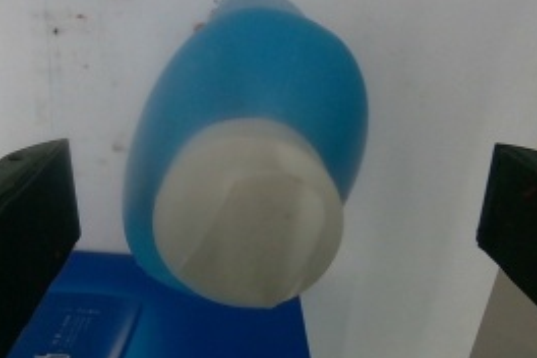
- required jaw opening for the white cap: 3.1 cm
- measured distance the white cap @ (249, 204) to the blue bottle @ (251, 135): 1.3 cm
